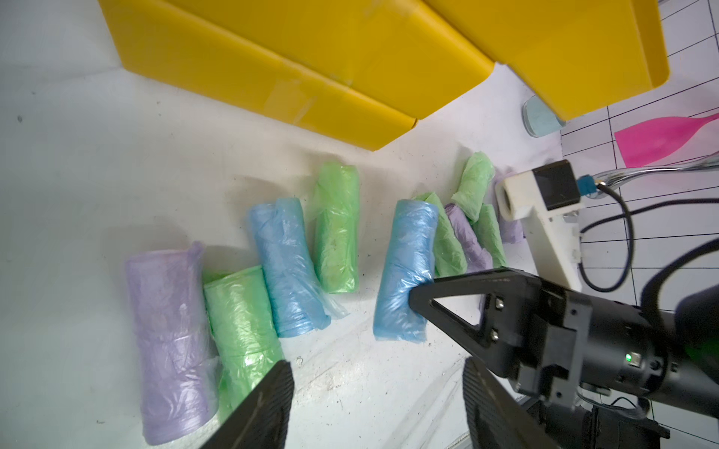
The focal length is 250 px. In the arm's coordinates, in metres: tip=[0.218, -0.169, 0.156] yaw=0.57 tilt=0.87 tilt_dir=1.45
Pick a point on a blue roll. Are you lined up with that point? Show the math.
Blue roll: pixel (285, 268)
Going straight down, the gripper lands at: (277, 320)
Offset right in the picture ≈ 0.003 m
Offset up in the picture ≈ 0.035 m
Picture right, in the arm's axes = (cos(yaw), sin(yaw)) = (cos(0.57), sin(0.57)) = (0.842, 0.540)
Picture up, in the arm's axes = (-sin(yaw), cos(yaw)) = (-0.540, 0.842)
Move = offset right × picture right + offset up × picture up = 0.003 × (0.842, 0.540) + 0.035 × (-0.540, 0.842) = (-0.016, 0.031) m
Goal = tip + move = (0.218, -0.169) + (-0.016, 0.031) = (0.202, -0.138) m
Length of the move = √((-0.016)² + 0.031²) = 0.035 m
Lined up (within 0.02 m)? 0.035 ≥ 0.02, so no
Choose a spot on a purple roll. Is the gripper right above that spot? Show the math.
Purple roll: pixel (167, 334)
Going straight down, the gripper lands at: (277, 320)
Offset right in the picture ≈ -0.063 m
Offset up in the picture ≈ 0.000 m
Picture right, in the arm's axes = (cos(yaw), sin(yaw)) = (cos(0.57), sin(0.57)) = (0.842, 0.540)
Picture up, in the arm's axes = (-sin(yaw), cos(yaw)) = (-0.540, 0.842)
Move = offset right × picture right + offset up × picture up = -0.063 × (0.842, 0.540) + 0.000 × (-0.540, 0.842) = (-0.053, -0.034) m
Goal = tip + move = (0.218, -0.169) + (-0.053, -0.034) = (0.165, -0.203) m
Length of the move = √((-0.053)² + (-0.034)²) = 0.063 m
Lined up (within 0.02 m)? 0.063 ≥ 0.02, so no
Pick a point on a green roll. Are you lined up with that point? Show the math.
Green roll: pixel (241, 322)
Going straight down, the gripper lands at: (277, 320)
Offset right in the picture ≈ -0.025 m
Offset up in the picture ≈ 0.002 m
Picture right, in the arm's axes = (cos(yaw), sin(yaw)) = (cos(0.57), sin(0.57)) = (0.842, 0.540)
Picture up, in the arm's axes = (-sin(yaw), cos(yaw)) = (-0.540, 0.842)
Move = offset right × picture right + offset up × picture up = -0.025 × (0.842, 0.540) + 0.002 × (-0.540, 0.842) = (-0.022, -0.012) m
Goal = tip + move = (0.218, -0.169) + (-0.022, -0.012) = (0.196, -0.181) m
Length of the move = √((-0.022)² + (-0.012)²) = 0.025 m
Lined up (within 0.02 m)? 0.025 ≥ 0.02, so no
